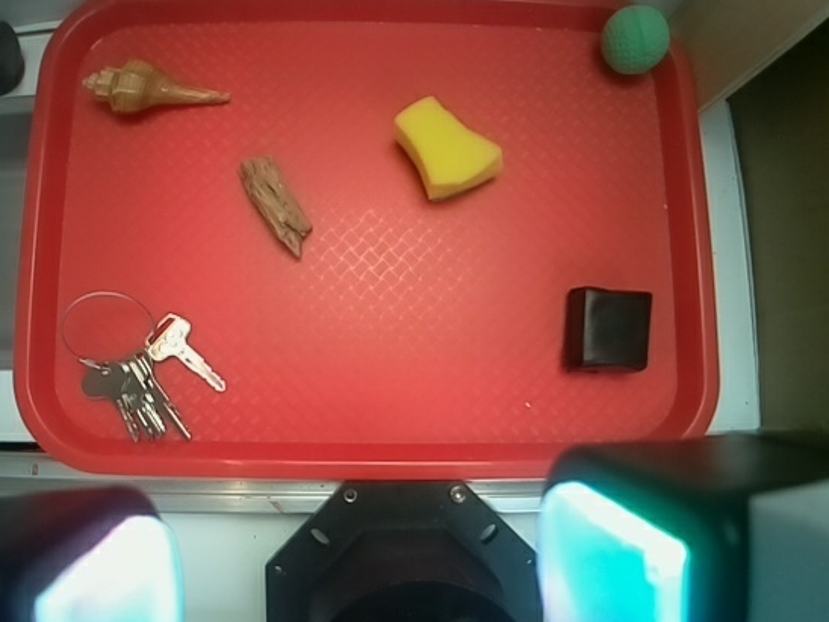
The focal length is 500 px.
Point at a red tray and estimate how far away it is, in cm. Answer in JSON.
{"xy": [360, 410], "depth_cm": 29.3}
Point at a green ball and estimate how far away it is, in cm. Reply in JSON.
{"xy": [634, 37], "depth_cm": 28.9}
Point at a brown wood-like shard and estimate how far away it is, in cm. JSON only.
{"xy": [276, 203], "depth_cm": 28.5}
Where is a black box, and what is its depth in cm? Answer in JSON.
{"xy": [608, 329], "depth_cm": 28.2}
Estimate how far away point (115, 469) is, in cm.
27.7
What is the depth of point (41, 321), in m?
0.284
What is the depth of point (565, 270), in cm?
30.3
